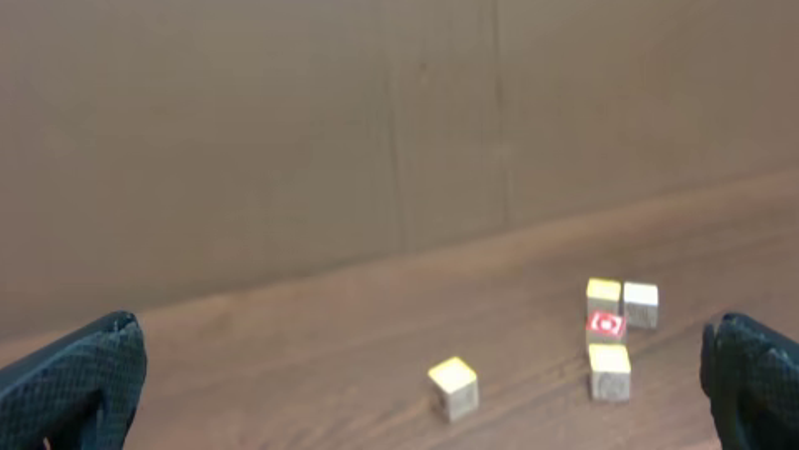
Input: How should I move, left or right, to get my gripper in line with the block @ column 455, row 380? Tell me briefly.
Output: right
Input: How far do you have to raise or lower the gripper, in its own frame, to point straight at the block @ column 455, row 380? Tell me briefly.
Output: Offset is 28.7 cm down.
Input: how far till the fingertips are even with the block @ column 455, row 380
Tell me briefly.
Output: Something like 24.0 cm.
